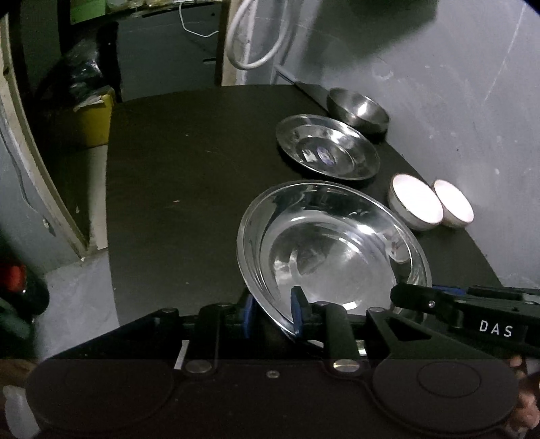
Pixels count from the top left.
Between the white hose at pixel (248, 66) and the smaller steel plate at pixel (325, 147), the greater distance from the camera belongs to the white hose.
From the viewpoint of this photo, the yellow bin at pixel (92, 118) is 114.5 cm away.
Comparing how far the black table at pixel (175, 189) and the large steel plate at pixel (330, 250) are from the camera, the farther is the black table.
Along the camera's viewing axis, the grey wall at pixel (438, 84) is 29.4 cm out.
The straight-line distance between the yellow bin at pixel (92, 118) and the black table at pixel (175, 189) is 148.8 cm.
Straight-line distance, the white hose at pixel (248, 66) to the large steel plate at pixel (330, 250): 60.4 cm.
